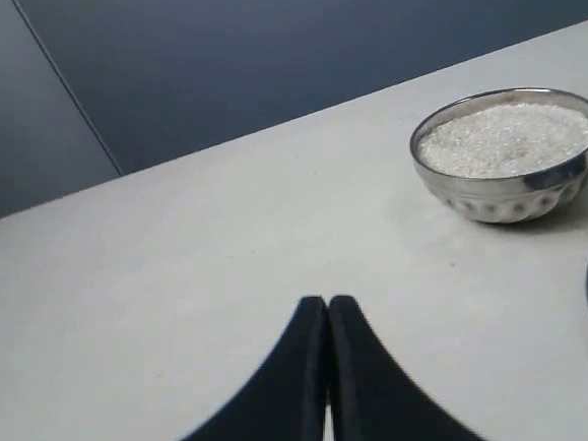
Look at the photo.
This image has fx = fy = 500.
Q: sideways offset the bowl at (522, 197) vs gripper
Report lengths in m. No need to be exact.
A: About 0.13 m to the right.
Q: What's the remaining forward stroke to the bowl at (522, 197)? Report lengths in m. No need to be exact.
A: About 0.21 m along the axis.
